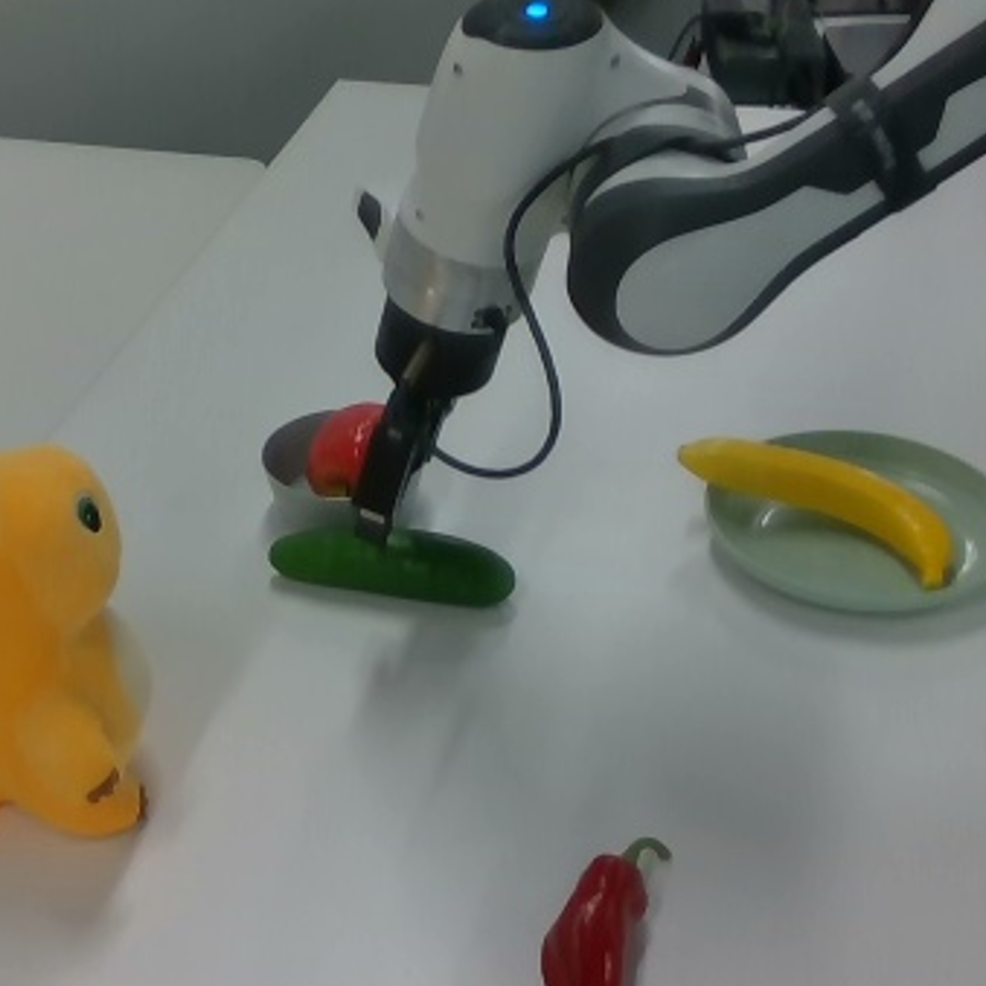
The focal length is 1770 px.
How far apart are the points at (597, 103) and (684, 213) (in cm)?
9.8
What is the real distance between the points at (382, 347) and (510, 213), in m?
0.133
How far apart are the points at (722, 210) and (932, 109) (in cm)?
10.3
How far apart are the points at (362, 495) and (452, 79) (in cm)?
26.3
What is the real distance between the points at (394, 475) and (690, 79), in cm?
27.6
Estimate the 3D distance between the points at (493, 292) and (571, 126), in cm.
10.5
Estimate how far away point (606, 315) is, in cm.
90.1
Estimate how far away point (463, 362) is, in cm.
103.3
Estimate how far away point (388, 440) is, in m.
1.044
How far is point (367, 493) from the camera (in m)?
1.074
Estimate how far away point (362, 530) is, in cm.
111.3
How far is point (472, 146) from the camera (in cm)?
92.7
